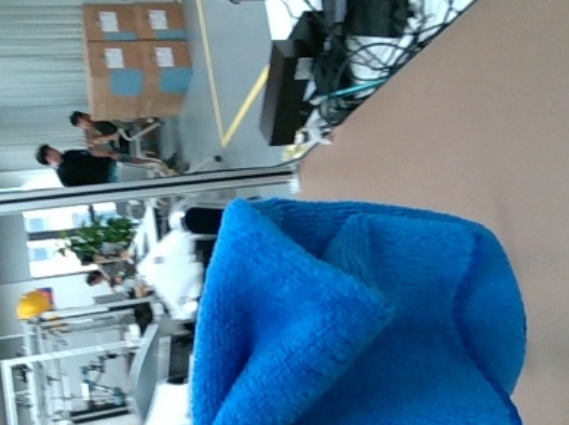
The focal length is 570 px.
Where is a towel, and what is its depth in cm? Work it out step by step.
Location: (373, 377)
Endpoints: (192, 367), (515, 406)
Size in pixels = sqrt((515 - 192)^2 + (406 - 367)^2) = 325 px
True size ≈ 9.0 cm
Depth = focal length * true size / size in pixels = 570 * 9.0 / 325 = 15.8 cm
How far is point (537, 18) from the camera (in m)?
0.70
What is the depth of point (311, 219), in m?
0.16
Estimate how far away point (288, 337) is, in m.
0.14
